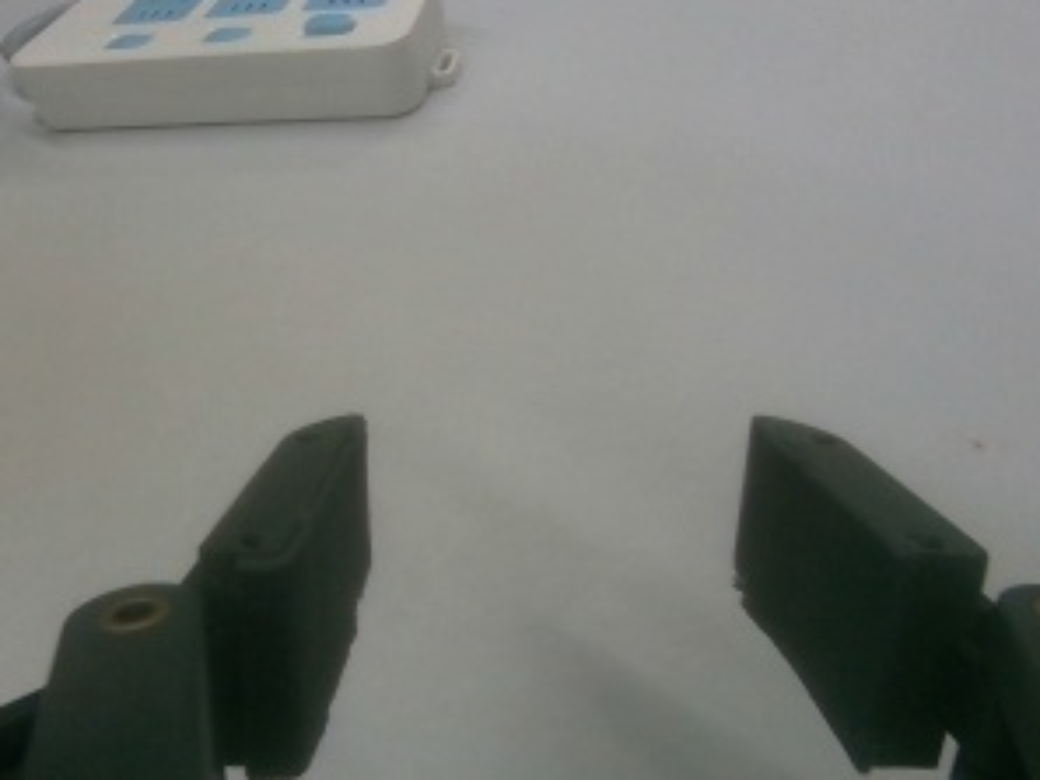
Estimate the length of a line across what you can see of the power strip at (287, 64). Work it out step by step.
Real size: about 17.7 cm
Edges: (8, 64), (456, 64)
Size in pixels = 456 - 8 = 448 px
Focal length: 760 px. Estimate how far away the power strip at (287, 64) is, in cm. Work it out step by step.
Distance from the camera = focal length * real size / size in pixels = 760 * 17.7 / 448 = 30.0 cm
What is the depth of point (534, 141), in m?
0.27
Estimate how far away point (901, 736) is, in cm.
7.2
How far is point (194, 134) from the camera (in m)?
0.30
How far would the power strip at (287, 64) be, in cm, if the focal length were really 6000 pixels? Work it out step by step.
Distance from the camera = focal length * real size / size in pixels = 6000 * 17.7 / 448 = 237.1 cm
